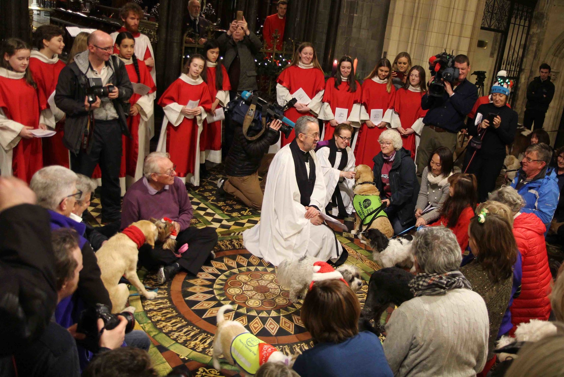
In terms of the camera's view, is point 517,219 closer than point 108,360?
No

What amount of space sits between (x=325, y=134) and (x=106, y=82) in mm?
3309

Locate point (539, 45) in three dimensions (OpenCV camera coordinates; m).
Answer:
(6.15, -3.42, 11.70)

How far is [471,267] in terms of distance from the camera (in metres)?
3.02

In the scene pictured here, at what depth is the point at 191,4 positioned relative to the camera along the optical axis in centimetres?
734

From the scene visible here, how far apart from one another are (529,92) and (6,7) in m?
9.31

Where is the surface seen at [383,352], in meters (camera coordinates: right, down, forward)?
(0.46, 0.74, 2.22)

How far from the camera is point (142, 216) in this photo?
419cm

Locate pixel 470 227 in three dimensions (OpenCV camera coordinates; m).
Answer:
(1.15, 0.24, 3.00)

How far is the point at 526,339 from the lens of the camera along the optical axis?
8.80 ft

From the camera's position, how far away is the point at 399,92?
6926mm

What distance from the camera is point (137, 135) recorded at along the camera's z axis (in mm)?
5875

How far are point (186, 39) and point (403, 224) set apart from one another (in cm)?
445

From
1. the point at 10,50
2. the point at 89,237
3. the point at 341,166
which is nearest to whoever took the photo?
the point at 89,237

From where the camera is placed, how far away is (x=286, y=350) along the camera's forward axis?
11.6ft

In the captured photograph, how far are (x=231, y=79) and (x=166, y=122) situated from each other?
1298mm

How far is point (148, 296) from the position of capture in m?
3.90

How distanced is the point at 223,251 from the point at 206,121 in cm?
227

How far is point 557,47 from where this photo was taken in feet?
38.9

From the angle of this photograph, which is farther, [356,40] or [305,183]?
[356,40]

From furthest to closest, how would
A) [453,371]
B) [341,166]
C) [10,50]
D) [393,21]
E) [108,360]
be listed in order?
1. [393,21]
2. [341,166]
3. [10,50]
4. [453,371]
5. [108,360]

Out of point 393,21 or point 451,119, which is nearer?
point 451,119

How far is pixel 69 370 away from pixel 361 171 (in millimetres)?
4222
